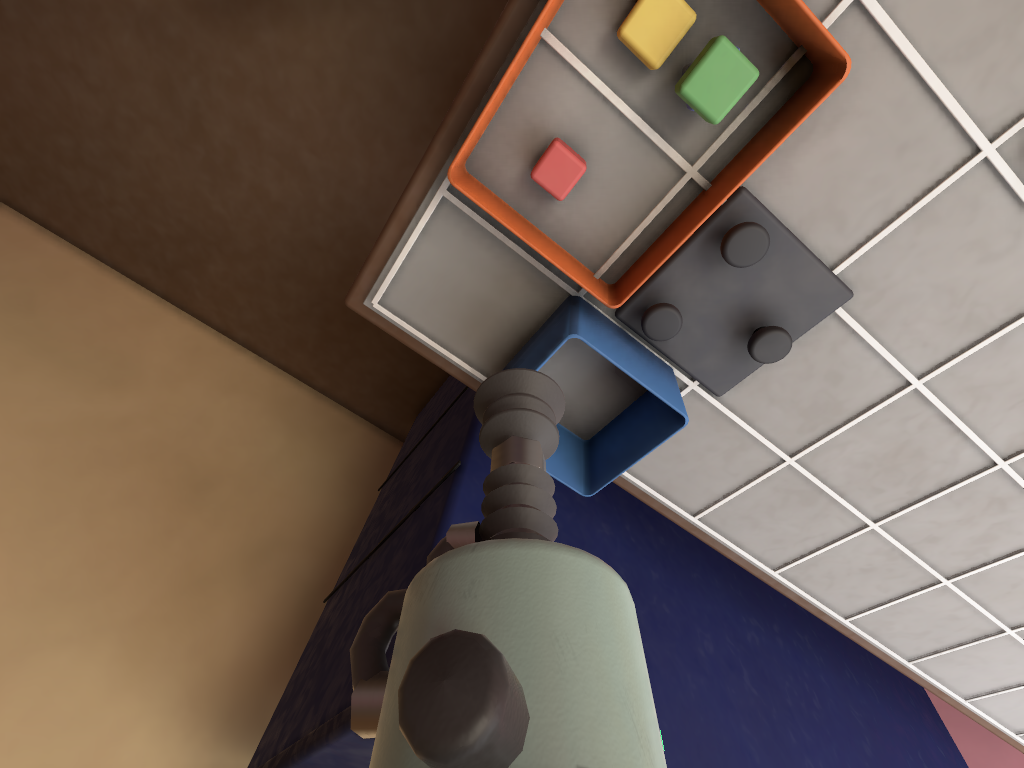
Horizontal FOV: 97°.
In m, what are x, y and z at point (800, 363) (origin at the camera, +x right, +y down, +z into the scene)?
(0.287, -0.020, 0.453)

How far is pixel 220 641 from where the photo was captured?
929 mm

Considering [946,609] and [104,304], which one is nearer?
[946,609]

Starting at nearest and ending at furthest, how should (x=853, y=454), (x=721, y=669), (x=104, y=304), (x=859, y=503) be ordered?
(x=853, y=454) → (x=859, y=503) → (x=721, y=669) → (x=104, y=304)

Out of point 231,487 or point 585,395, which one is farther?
point 231,487

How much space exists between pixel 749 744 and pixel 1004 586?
408 mm

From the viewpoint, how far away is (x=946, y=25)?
306 mm

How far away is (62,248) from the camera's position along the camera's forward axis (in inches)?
50.39

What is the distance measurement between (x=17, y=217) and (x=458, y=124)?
160.6 centimetres

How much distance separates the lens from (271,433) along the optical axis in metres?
1.299

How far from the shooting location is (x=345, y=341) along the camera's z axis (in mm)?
1375

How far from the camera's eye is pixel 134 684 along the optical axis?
817mm

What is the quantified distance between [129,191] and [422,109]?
83.3 cm

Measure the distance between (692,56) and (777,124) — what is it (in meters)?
0.079

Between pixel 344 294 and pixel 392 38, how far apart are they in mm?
619

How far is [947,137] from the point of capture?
1.112 ft

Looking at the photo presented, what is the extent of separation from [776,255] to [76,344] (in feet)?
4.944

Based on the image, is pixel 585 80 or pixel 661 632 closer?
pixel 585 80

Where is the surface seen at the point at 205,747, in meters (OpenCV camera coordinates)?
(-0.551, 0.653, 0.820)

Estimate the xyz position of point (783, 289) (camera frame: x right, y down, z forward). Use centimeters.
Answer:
(24.2, -8.4, 40.7)

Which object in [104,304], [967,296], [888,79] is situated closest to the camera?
[888,79]

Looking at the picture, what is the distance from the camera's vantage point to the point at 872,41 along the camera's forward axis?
314mm

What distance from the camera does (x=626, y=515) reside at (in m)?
0.887
